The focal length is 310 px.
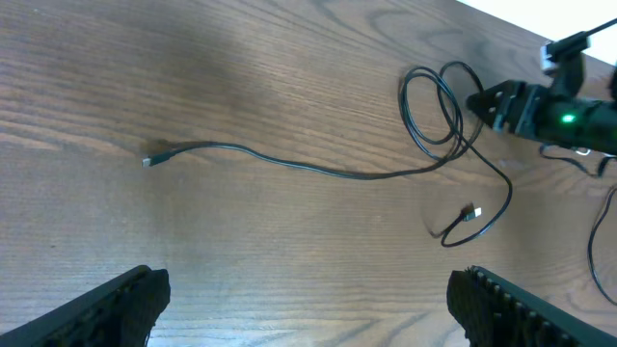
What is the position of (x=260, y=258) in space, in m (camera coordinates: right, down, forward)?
(-0.055, 0.093, 0.343)

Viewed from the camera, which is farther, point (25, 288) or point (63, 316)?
point (25, 288)

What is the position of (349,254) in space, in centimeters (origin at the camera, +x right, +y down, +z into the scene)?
(4.8, 10.0, 38.8)

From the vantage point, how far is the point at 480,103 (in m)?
0.46

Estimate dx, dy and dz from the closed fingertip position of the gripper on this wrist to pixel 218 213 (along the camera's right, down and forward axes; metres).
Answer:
(-0.097, 0.008, 0.238)

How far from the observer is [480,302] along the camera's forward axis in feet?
0.26

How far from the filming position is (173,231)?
31.2 cm

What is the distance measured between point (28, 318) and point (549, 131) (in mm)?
576

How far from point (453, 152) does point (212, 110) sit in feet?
1.21

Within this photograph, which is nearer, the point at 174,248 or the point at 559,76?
the point at 174,248

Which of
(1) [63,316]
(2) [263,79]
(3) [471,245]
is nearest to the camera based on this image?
(1) [63,316]

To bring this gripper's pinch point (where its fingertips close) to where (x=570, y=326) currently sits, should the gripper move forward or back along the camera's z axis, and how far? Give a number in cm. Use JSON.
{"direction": "back", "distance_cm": 3.4}

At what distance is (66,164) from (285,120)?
22.7cm

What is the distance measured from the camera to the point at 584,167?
2.125ft

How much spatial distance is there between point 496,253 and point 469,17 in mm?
426

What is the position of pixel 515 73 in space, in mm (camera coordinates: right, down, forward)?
(401, -197, 607)

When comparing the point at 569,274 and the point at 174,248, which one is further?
the point at 569,274

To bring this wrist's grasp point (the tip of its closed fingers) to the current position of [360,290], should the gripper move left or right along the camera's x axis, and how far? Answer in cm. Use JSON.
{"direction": "right", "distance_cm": 6.2}

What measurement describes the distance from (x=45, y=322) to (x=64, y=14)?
1.197 feet

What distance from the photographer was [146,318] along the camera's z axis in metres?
0.08

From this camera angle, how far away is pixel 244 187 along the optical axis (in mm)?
350

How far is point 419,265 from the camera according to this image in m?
0.43

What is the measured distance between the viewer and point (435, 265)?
1.441ft

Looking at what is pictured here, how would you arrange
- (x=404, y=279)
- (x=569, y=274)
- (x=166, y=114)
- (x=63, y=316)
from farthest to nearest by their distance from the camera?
1. (x=569, y=274)
2. (x=404, y=279)
3. (x=166, y=114)
4. (x=63, y=316)

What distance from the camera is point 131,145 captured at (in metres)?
0.31

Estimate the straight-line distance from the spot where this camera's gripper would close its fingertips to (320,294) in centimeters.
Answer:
28.8

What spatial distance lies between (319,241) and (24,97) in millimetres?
324
